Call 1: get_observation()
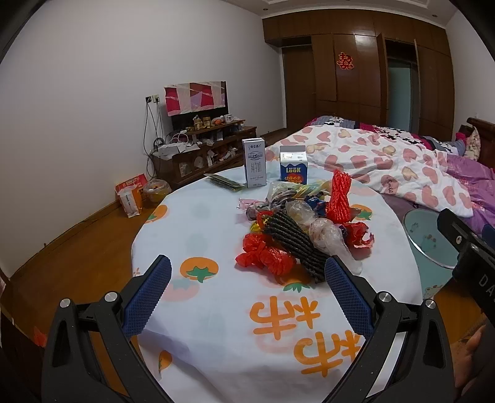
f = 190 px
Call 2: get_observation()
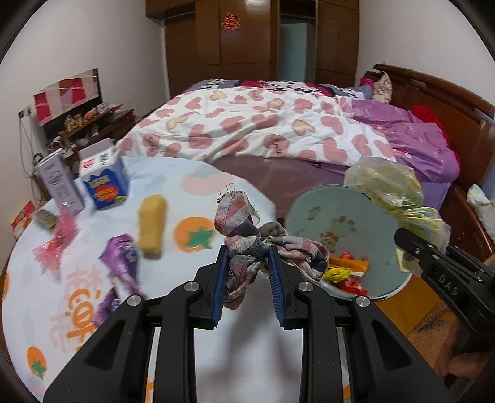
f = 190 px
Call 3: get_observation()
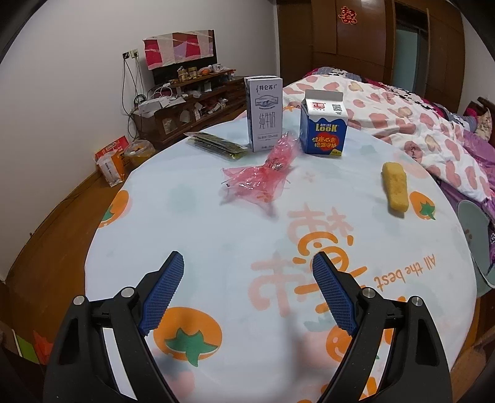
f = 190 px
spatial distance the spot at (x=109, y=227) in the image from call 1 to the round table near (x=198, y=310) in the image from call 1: 178.1 cm
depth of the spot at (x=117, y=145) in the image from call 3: 137.6 cm
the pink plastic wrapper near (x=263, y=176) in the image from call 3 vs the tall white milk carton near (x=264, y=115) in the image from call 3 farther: the tall white milk carton
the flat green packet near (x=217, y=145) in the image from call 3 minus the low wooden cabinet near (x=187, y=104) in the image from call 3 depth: -128.0 cm
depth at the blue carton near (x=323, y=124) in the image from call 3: 27.5 cm
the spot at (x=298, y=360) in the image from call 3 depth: 11.2 cm
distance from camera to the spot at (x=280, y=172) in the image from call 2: 73.9 cm
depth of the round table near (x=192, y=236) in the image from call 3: 21.0 cm
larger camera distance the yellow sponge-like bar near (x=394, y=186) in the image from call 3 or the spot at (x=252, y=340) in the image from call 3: the yellow sponge-like bar near (x=394, y=186) in the image from call 3
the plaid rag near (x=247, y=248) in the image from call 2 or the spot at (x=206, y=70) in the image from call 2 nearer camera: the plaid rag near (x=247, y=248) in the image from call 2
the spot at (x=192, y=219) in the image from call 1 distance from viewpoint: 41.2 cm
